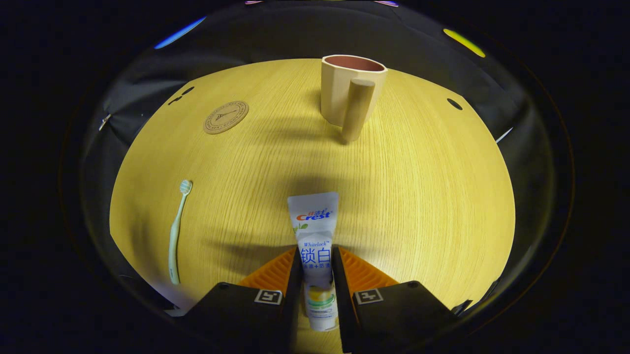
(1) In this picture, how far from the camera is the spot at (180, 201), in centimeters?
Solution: 16.6 cm.
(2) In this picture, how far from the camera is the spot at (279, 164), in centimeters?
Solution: 18.5 cm.
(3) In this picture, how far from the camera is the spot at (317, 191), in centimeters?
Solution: 17.0 cm.
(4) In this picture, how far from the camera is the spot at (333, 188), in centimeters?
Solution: 17.1 cm.
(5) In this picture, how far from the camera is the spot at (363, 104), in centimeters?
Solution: 12.2 cm.
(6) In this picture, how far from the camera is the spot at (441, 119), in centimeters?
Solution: 22.5 cm.
